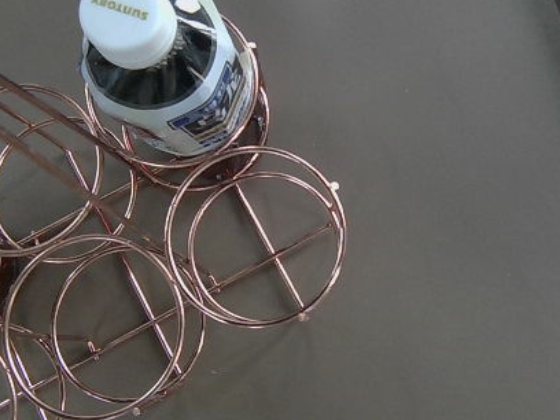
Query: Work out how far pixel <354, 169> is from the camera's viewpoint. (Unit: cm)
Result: 42.3 centimetres
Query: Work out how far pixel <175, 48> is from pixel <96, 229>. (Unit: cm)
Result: 21.7 centimetres
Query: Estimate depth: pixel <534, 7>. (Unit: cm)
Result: 43.4 centimetres
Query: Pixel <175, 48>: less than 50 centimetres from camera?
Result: Yep
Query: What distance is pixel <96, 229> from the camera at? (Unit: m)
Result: 0.426 metres
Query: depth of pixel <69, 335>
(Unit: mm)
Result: 415 millimetres
